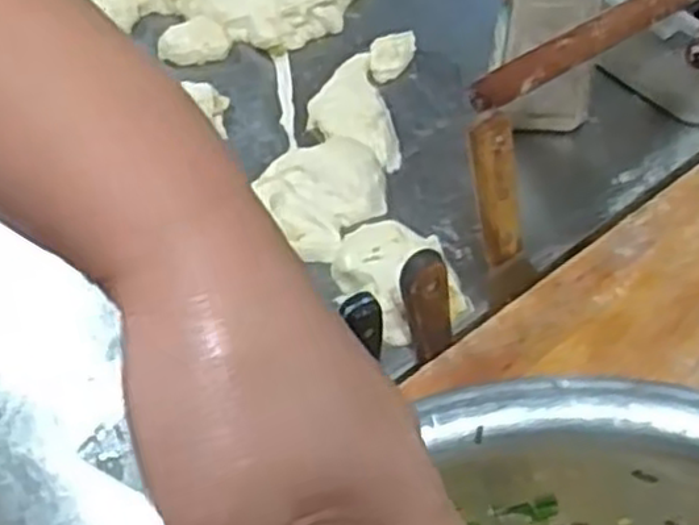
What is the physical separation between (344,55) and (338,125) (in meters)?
0.104

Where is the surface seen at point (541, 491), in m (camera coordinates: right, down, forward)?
(0.100, 0.120, 0.447)

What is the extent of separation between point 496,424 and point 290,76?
471mm

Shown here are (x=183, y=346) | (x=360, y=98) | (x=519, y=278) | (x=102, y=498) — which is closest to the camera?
(x=183, y=346)

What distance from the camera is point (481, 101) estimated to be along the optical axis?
578mm

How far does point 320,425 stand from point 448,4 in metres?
0.684

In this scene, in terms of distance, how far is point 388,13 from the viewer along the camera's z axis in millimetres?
807

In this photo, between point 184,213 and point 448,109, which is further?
point 448,109

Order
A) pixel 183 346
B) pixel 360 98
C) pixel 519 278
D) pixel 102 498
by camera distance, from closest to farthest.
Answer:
1. pixel 183 346
2. pixel 102 498
3. pixel 519 278
4. pixel 360 98

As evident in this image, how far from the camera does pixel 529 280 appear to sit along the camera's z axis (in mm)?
644

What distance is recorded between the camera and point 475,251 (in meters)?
0.663

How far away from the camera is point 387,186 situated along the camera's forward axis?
2.338ft

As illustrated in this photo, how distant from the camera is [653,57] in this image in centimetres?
72.6

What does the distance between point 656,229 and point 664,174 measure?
7.3 cm

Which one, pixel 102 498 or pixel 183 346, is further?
pixel 102 498

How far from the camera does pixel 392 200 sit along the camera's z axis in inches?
27.78

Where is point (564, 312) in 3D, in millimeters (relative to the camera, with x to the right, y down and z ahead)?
(152, 35, 605)

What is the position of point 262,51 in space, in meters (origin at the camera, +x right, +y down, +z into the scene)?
(-0.079, -0.194, 0.802)

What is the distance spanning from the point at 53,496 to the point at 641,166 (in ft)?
1.660

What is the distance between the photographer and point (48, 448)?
23.65 inches

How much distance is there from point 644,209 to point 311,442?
0.513 meters

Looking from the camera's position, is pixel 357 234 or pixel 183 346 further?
pixel 357 234

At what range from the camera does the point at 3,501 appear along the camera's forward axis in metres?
0.583
